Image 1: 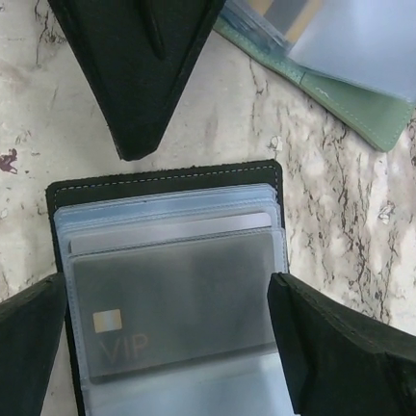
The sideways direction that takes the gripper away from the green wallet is left.
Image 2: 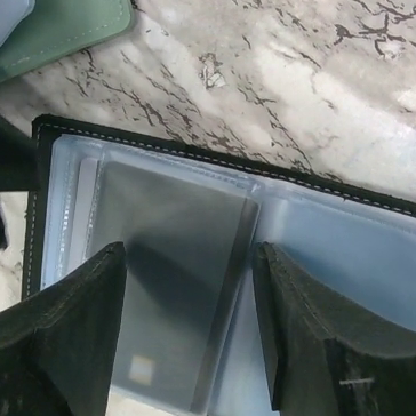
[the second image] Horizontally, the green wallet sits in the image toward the left.
